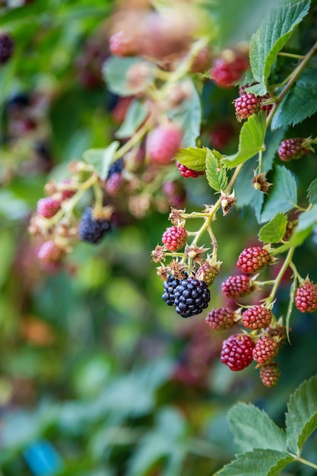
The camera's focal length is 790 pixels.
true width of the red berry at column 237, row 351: 0.016 metres.
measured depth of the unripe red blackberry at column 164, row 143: 0.412 metres.
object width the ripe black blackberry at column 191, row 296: 0.018 metres.
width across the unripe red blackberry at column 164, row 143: 0.017 metres.
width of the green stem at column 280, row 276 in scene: 0.003 metres.
